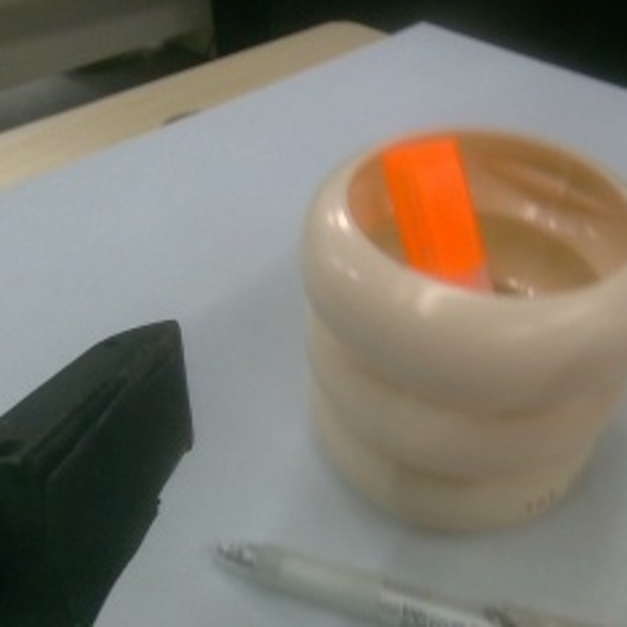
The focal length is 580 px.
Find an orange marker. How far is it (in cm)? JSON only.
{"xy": [436, 206], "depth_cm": 16.9}
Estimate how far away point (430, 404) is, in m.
0.148
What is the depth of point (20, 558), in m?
0.060
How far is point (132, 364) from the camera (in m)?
0.078
